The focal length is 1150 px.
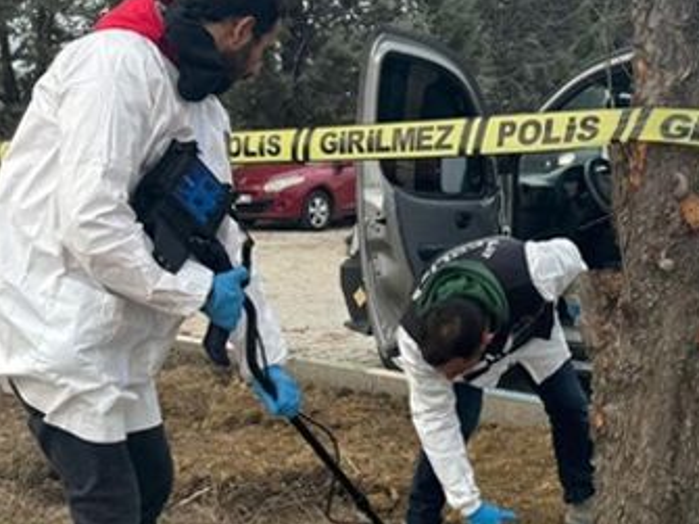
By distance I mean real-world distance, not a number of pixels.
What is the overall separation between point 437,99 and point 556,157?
96 centimetres

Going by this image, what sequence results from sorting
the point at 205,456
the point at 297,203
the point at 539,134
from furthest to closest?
the point at 297,203 > the point at 205,456 > the point at 539,134

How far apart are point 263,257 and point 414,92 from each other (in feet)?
26.8

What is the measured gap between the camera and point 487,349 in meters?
3.43

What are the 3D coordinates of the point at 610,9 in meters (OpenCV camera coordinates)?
(0.72, -0.69, 3.16)

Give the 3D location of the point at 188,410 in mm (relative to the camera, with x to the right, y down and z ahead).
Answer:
(-802, 738, 5733)

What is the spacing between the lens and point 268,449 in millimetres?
5010

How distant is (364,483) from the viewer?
458 cm

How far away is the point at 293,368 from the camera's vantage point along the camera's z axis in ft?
20.8

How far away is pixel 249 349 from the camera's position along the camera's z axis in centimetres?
284

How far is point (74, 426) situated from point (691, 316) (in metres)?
1.41

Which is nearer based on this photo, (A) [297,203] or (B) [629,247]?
(B) [629,247]

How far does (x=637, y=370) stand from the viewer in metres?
2.66

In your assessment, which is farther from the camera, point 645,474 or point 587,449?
point 587,449

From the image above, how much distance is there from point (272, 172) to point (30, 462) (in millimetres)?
12256

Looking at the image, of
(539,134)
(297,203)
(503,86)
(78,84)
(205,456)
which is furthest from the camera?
(503,86)

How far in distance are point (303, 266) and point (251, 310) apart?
1005cm

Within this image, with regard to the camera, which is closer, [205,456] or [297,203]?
[205,456]

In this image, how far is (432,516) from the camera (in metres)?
3.62

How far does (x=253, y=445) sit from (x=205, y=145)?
2567 mm

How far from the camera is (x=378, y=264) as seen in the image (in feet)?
18.7

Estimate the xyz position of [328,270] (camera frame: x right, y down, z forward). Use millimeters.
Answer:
(-229, 90, 12555)

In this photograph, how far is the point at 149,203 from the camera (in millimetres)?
2607
